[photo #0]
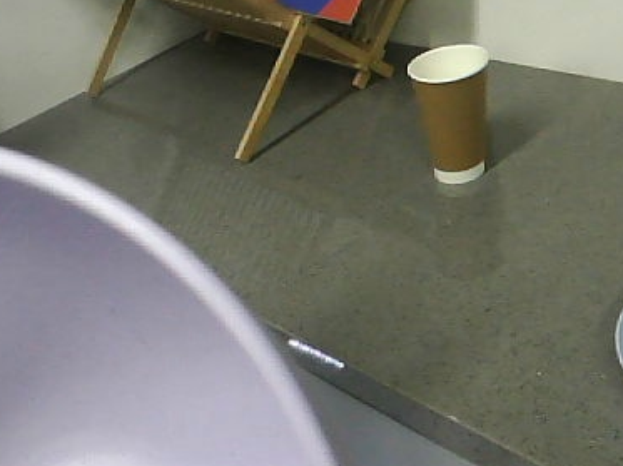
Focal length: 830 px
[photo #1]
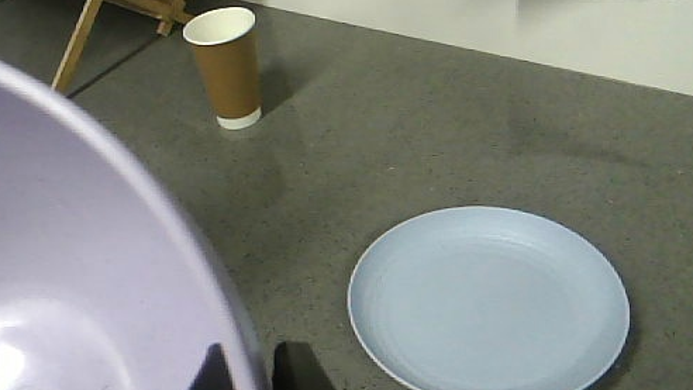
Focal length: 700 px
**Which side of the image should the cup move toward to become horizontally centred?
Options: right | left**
right

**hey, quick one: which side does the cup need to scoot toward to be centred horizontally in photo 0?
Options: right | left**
left

